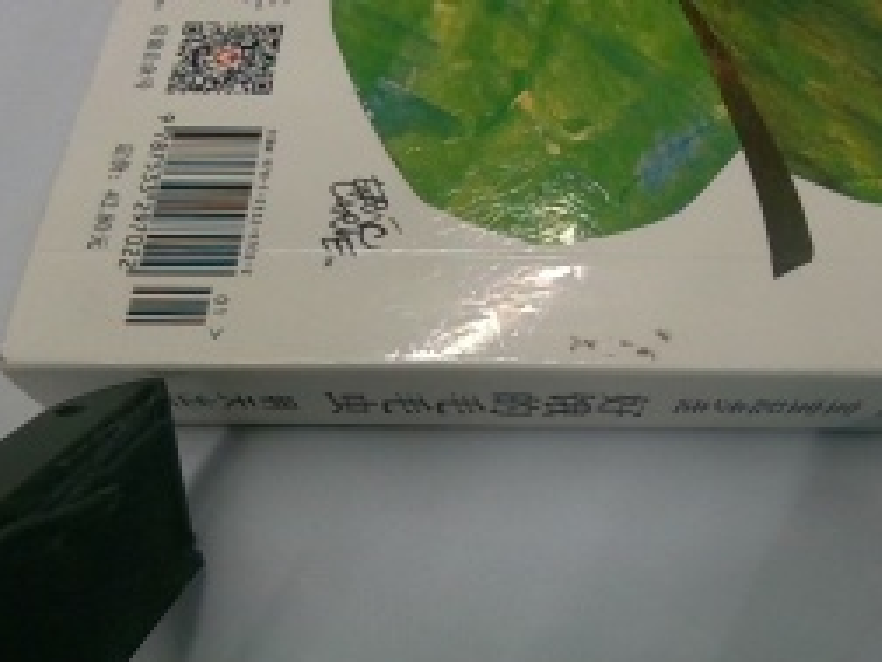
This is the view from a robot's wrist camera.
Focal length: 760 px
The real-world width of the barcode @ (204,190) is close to 1.1 cm.
